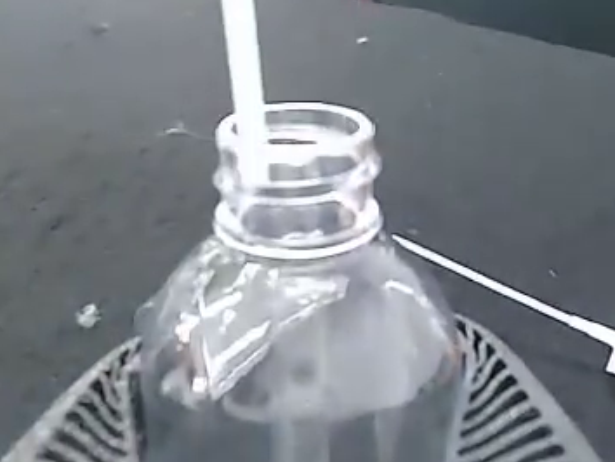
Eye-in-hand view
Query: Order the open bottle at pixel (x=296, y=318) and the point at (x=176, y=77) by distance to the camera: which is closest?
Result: The open bottle at pixel (x=296, y=318).
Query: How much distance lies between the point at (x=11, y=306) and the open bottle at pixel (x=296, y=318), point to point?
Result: 0.270 m.
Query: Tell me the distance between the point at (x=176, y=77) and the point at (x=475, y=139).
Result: 0.188 m.
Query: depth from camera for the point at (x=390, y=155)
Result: 0.388 m.
